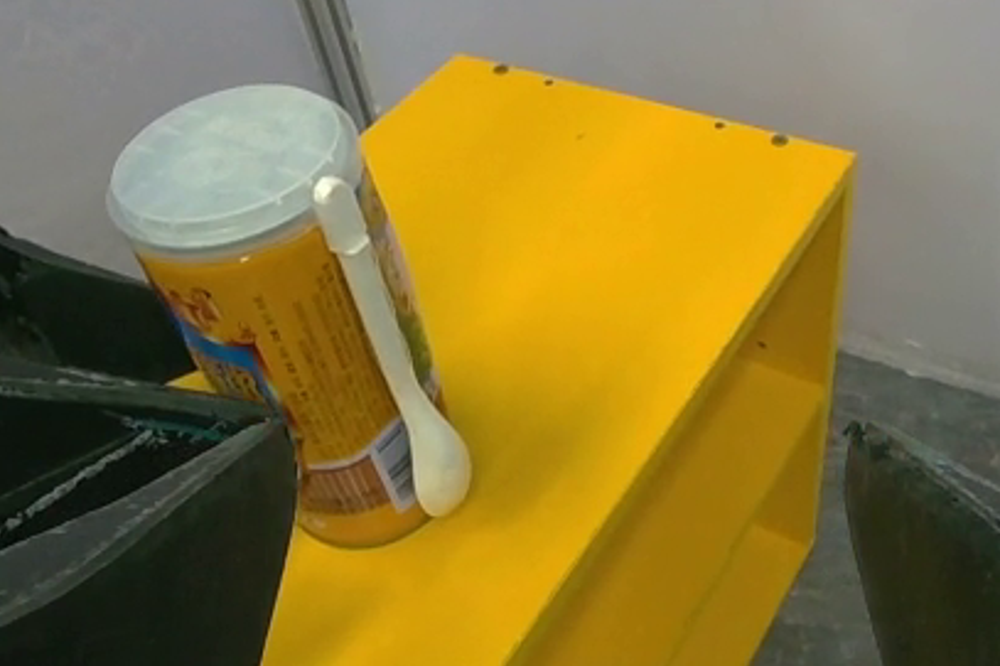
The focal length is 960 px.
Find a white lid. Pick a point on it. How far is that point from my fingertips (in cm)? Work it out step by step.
Where the fingertips would meet: pixel (565, 453), depth ≈ 14.9 cm
White lid: pixel (219, 170), depth ≈ 24.4 cm
Forward = object depth − fingertip depth = 24.4 − 14.9 = 9.5 cm
Right of the fingertips ≈ -8.9 cm
Down from the fingertips ≈ -6.1 cm
Straight-line distance = √(forward² + right² + down²) = √(9.5² + (-8.9)² + (-6.1)²) = 14.4 cm
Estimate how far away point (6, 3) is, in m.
0.655
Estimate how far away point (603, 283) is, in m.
0.407
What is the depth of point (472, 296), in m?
0.412
